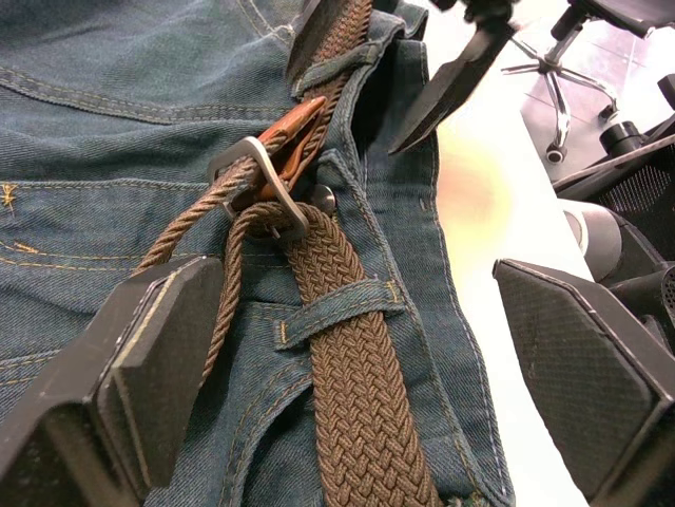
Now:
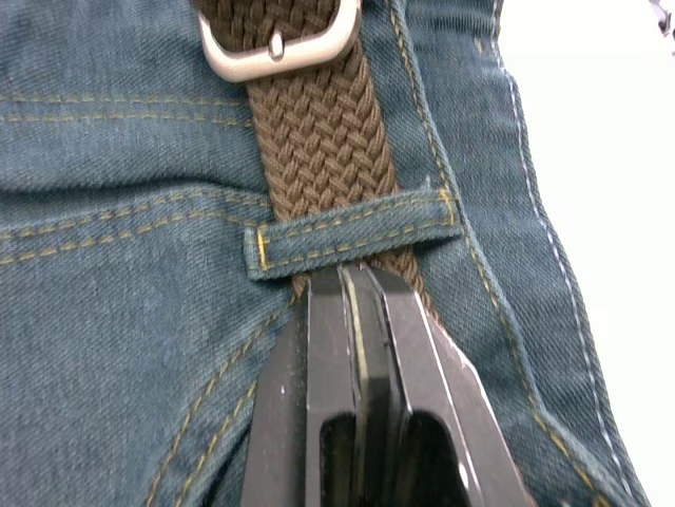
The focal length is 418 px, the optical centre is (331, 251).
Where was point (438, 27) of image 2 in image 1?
[396, 197]
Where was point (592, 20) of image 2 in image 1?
[488, 187]
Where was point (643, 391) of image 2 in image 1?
[519, 417]
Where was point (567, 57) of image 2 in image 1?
[474, 213]
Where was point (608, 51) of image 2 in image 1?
[498, 207]
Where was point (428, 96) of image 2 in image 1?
[390, 245]
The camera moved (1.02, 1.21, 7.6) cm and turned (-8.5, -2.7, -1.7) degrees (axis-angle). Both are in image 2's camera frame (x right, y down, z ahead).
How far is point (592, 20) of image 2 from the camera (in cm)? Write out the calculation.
Same point in image 1: (488, 187)
Lens distortion: too large to triangulate
Estimated depth ~ 13.3 cm
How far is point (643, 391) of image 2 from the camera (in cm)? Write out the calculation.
Same point in image 1: (519, 417)
Lens distortion: too large to triangulate
Estimated depth ~ 9.3 cm
